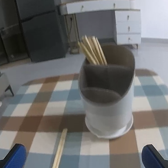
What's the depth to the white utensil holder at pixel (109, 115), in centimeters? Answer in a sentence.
The estimated depth of the white utensil holder at pixel (109, 115) from the camera is 25.5 cm.
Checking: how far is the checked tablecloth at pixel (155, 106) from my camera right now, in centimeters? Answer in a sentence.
The checked tablecloth at pixel (155, 106) is at a depth of 36.5 cm.
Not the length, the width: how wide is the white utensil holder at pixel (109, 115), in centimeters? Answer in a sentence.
The white utensil holder at pixel (109, 115) is roughly 10.3 cm across.
